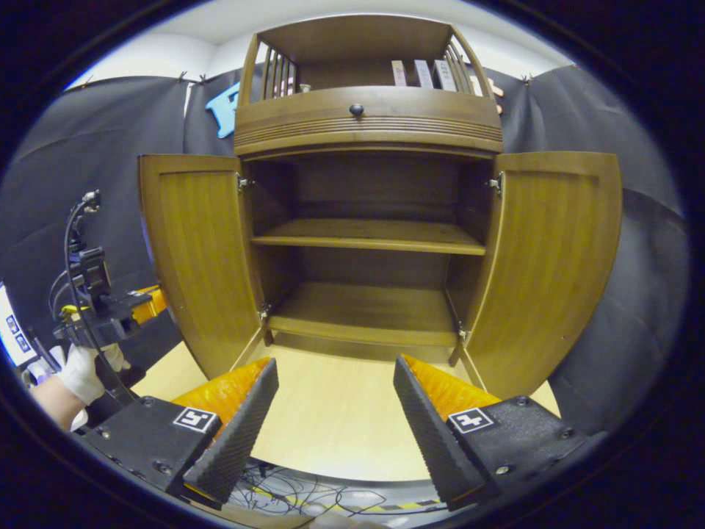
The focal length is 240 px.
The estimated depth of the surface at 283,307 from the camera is 0.69 meters.
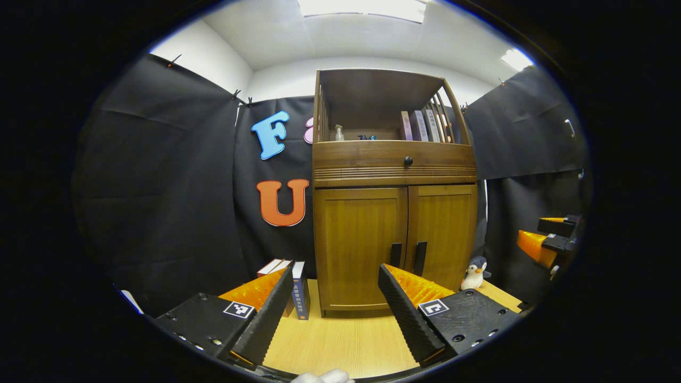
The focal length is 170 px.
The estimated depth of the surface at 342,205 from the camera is 0.48 meters.
